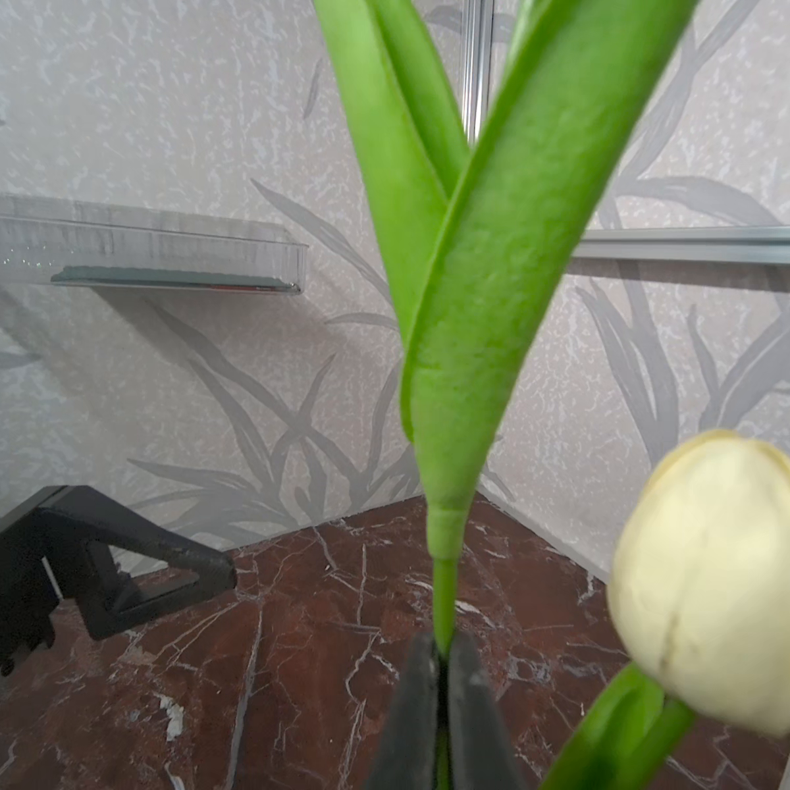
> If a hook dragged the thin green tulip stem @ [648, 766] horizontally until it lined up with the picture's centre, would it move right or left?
Left
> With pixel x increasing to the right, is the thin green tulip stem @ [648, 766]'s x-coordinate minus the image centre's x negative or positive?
Positive
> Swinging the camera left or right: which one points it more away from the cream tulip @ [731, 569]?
Left
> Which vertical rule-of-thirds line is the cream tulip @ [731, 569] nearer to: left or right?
Right
